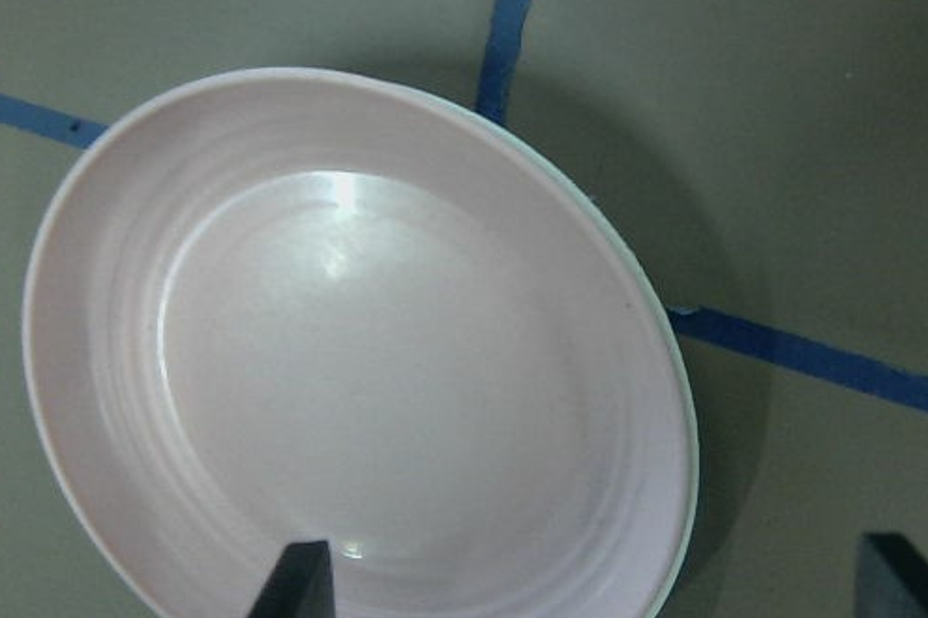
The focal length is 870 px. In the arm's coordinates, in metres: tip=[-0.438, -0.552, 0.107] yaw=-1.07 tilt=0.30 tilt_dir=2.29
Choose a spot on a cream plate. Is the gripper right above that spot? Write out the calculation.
Cream plate: pixel (325, 309)
Going straight down, the gripper lands at: (650, 412)
Error right in the image ≈ -0.103 m
Error up in the image ≈ 0.020 m
Image right, in the arm's axes = (cos(yaw), sin(yaw)) = (cos(-1.07), sin(-1.07)) = (0.480, -0.877)
Image up, in the arm's axes = (-sin(yaw), cos(yaw)) = (0.877, 0.480)
Move = error right · image right + error up · image up = -0.103 · (0.480, -0.877) + 0.020 · (0.877, 0.480) = (-0.032, 0.100) m
Target = tip + move = (-0.438, -0.552) + (-0.032, 0.100) = (-0.470, -0.452) m
Length of the move = √((-0.032)² + 0.100²) = 0.105 m
Lined up (within 0.02 m)? 0.105 ≥ 0.02, so no
